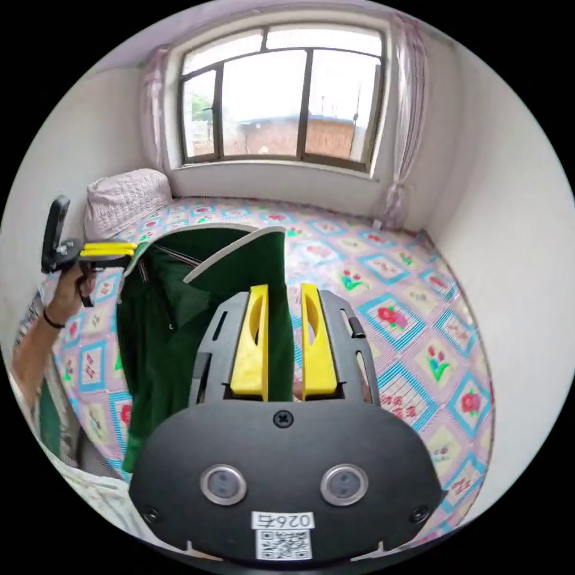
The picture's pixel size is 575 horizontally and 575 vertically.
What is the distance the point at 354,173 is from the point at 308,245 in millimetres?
954

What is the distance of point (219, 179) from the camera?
1.610 m

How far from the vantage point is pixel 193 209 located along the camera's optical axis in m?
1.516

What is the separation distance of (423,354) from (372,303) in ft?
1.117

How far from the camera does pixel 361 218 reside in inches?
60.92

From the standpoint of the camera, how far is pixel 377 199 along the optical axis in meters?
1.370

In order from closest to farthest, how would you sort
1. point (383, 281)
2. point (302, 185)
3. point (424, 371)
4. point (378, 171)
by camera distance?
point (424, 371)
point (383, 281)
point (378, 171)
point (302, 185)

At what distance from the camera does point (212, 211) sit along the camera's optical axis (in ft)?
4.776

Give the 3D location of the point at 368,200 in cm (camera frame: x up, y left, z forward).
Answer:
(88.9, -77.6, 140.7)

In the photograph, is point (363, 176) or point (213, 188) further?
point (213, 188)

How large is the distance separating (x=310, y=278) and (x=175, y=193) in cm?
237.0

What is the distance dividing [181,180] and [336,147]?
194.1 cm

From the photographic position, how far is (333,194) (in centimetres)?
148.4

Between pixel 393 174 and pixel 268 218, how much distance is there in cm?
121.8

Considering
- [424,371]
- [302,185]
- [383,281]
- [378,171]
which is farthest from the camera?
[302,185]

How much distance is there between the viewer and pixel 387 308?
73.7 cm

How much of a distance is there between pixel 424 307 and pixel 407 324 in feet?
0.684

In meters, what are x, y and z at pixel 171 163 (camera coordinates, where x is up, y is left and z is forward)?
(1.698, 1.579, 1.533)

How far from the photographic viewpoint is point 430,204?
1158 millimetres

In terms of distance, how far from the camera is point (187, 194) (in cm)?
180.4

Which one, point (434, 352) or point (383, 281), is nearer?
point (434, 352)

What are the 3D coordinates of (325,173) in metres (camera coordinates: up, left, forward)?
(1.114, -0.342, 1.359)
